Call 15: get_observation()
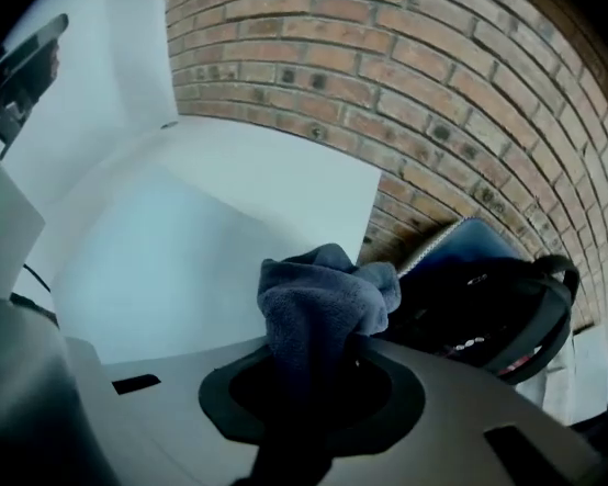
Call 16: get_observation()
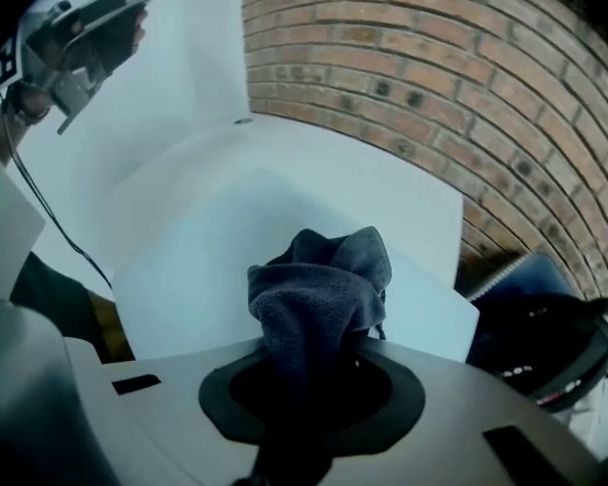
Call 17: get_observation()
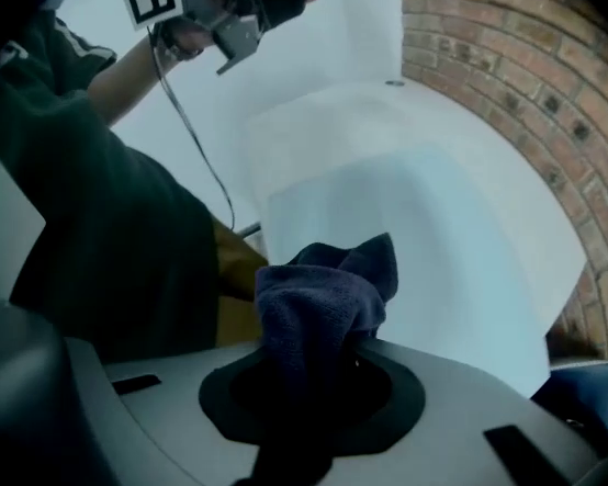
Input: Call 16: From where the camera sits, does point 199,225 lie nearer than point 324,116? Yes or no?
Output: yes
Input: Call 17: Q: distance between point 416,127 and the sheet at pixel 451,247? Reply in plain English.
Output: Close to 27.8 cm.
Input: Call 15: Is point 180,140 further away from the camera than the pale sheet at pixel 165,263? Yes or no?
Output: yes
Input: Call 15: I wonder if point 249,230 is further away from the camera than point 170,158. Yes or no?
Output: no
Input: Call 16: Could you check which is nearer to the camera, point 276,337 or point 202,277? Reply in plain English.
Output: Point 276,337 is closest.
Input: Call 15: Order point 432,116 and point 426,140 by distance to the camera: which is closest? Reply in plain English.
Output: Point 432,116, I think.
